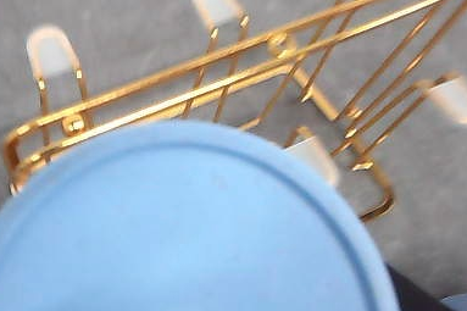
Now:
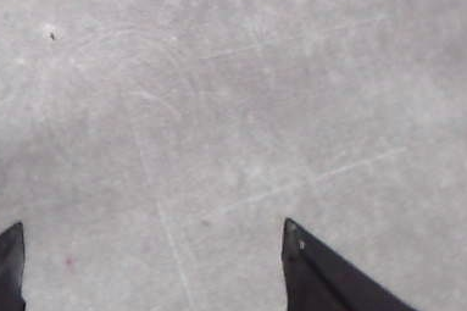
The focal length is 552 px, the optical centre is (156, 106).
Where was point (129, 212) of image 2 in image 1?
out of view
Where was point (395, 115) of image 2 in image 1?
out of view
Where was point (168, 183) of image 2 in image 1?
out of view
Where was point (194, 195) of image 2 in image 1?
out of view
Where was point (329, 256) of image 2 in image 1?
on the gripper
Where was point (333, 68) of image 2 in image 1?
out of view
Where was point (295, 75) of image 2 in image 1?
out of view
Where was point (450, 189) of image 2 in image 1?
out of view
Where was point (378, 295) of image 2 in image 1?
on the gripper
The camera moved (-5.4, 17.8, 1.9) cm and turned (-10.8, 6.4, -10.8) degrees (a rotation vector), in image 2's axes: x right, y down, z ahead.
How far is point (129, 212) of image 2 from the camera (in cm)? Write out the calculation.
In image 1: out of view, so can't triangulate
Depth by eye ~ 26.9 cm
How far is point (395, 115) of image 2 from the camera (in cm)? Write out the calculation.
In image 1: out of view, so can't triangulate
Depth by eye ~ 32.7 cm
